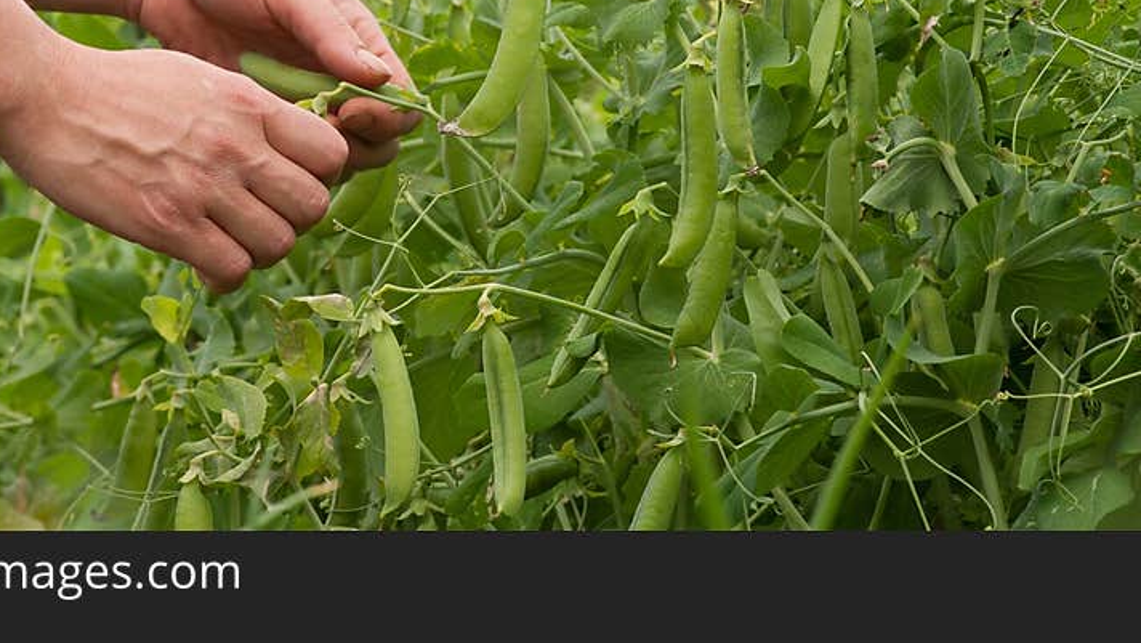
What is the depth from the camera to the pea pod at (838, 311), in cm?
236.9
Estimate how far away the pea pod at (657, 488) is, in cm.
232.9
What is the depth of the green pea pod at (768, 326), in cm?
235.9
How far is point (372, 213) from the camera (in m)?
2.52
